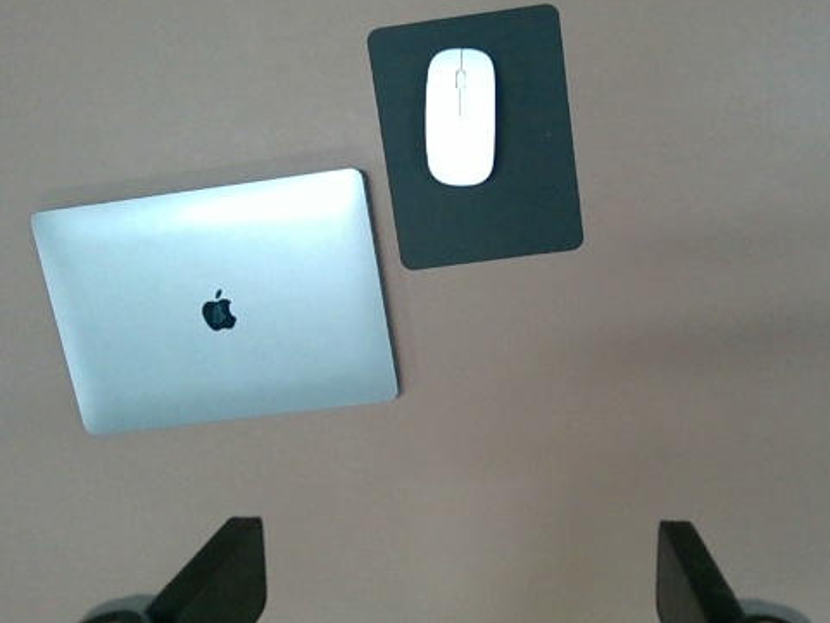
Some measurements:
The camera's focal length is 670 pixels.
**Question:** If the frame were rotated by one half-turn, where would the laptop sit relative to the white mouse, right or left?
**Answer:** right

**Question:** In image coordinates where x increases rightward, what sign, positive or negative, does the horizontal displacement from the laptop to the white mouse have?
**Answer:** positive

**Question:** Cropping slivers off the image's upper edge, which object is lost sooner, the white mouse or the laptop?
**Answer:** the white mouse

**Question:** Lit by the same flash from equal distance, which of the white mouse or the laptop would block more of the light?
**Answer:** the laptop

